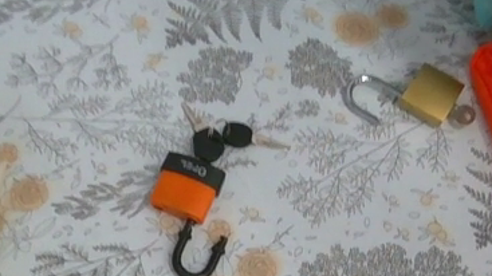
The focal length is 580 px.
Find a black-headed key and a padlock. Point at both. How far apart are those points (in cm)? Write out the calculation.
Black-headed key: at (207, 138), depth ≈ 44.4 cm
Padlock: at (191, 181), depth ≈ 41.4 cm
Difference across the image ≈ 3.7 cm
Depth difference = 44.4 − 41.4 = 3.0 cm
Distance = √(difference across the image² + depth difference²) = √(3.7² + 3.0²) = 4.8 cm
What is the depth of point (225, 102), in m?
0.473
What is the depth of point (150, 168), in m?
0.442
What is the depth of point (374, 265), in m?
0.422
